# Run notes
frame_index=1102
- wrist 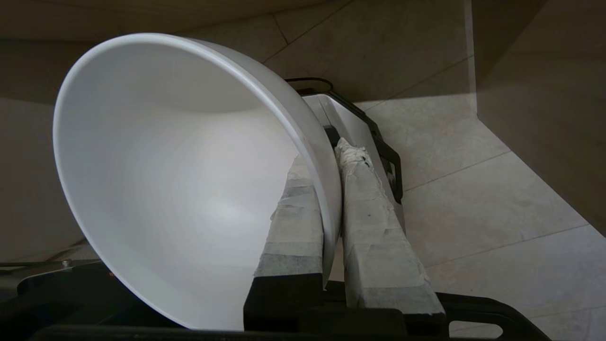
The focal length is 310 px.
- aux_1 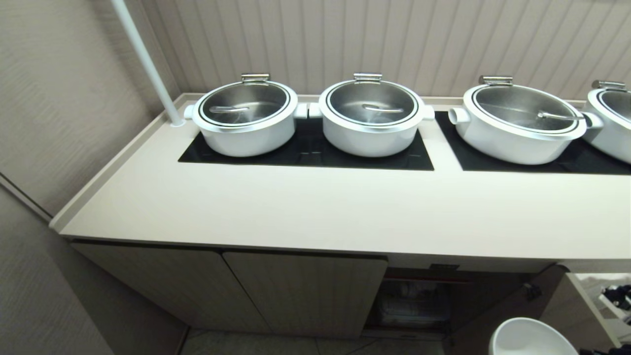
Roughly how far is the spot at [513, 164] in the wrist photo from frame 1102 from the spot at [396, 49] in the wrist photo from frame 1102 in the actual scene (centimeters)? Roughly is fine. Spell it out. Fifty-four centimetres
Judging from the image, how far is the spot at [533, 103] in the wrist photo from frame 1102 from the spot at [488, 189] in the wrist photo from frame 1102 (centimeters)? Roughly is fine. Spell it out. Sixty-four centimetres
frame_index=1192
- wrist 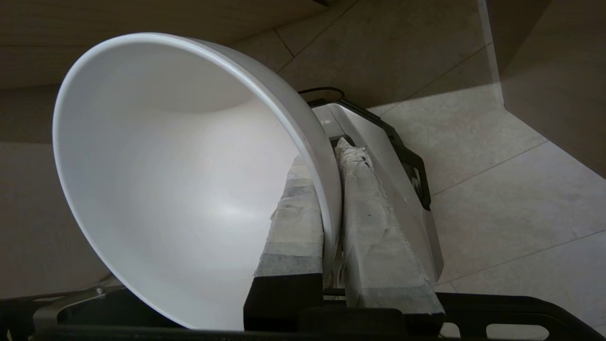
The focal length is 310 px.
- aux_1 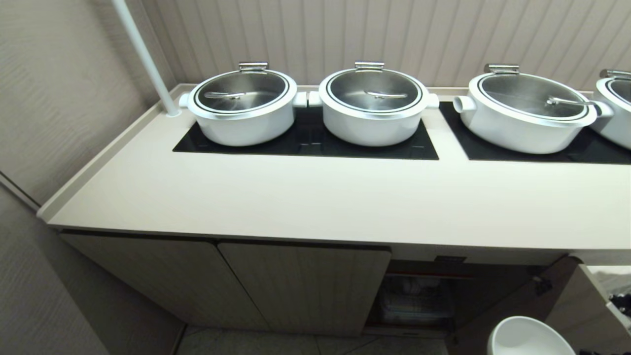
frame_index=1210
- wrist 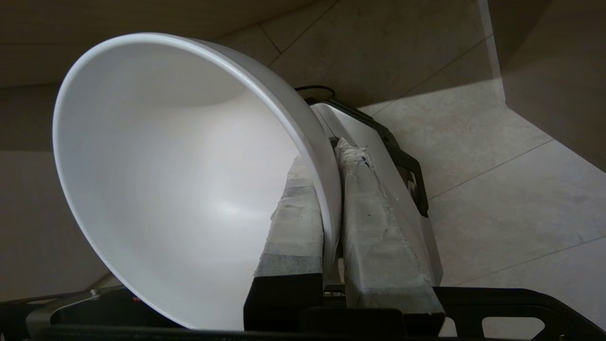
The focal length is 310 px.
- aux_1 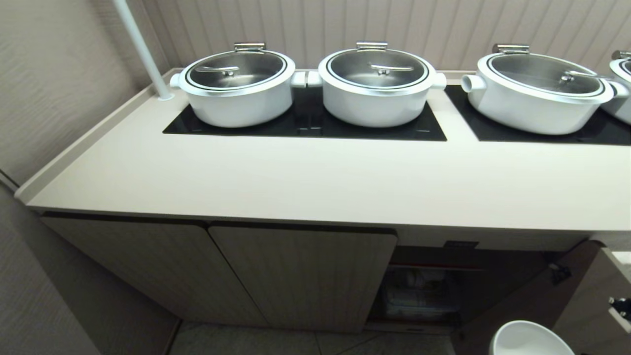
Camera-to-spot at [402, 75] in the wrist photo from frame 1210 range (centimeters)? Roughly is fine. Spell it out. Ninety centimetres
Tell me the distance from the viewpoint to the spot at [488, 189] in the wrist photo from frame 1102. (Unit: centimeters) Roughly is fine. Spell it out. One hundred seven centimetres
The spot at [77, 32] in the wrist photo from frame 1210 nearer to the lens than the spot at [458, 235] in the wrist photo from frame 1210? Yes
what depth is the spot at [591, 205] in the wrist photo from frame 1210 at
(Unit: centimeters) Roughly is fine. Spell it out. Eighty-eight centimetres
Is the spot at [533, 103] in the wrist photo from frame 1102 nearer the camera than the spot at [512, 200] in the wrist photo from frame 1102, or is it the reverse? The spot at [533, 103] in the wrist photo from frame 1102
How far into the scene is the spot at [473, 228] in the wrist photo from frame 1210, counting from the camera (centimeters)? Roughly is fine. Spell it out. One hundred one centimetres
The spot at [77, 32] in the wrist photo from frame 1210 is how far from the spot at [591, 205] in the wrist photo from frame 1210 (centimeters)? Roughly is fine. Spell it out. One hundred thirty-two centimetres
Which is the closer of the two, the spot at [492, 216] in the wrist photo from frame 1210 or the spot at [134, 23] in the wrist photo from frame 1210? The spot at [134, 23] in the wrist photo from frame 1210
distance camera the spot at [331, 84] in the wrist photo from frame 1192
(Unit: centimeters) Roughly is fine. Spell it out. One hundred four centimetres
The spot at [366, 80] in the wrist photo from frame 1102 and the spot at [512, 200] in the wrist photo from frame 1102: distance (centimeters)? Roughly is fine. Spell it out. Sixty-five centimetres
